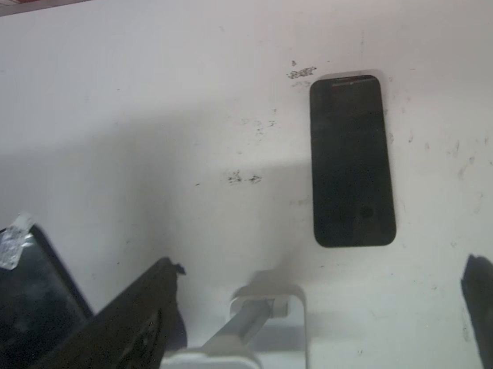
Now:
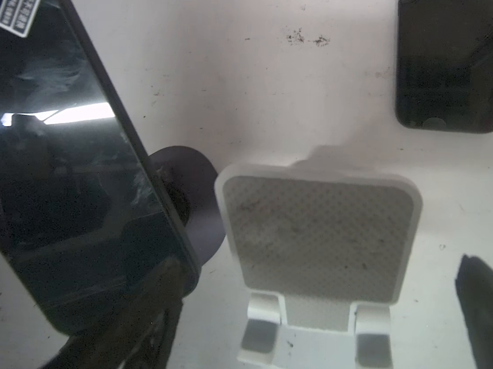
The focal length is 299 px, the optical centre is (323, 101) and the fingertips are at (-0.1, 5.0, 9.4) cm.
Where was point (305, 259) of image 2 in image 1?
out of view
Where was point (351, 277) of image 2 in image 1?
out of view
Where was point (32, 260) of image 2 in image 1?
out of view
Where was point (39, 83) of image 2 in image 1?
[23, 297]
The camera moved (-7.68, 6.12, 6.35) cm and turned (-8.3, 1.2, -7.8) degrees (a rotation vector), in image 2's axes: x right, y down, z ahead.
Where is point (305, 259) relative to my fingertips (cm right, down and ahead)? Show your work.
Same point in image 1: out of view, so can't triangulate
Depth ≈ 10.8 cm
Right of the camera ≈ -0.6 cm
Down from the camera ≈ 5.4 cm
Offset = (right, down, depth) - fingertips = (-0.6, 5.4, 10.8) - (-0.1, 5.0, 9.4) = (-0.5, 0.4, 1.4) cm
Between the fingers? maybe
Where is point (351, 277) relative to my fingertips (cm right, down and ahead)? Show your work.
Same point in image 1: out of view, so can't triangulate
Depth ≈ 11.1 cm
Right of the camera ≈ 1.0 cm
Down from the camera ≈ 6.1 cm
Offset = (right, down, depth) - fingertips = (1.0, 6.1, 11.1) - (-0.1, 5.0, 9.4) = (1.1, 1.1, 1.7) cm
Between the fingers? maybe
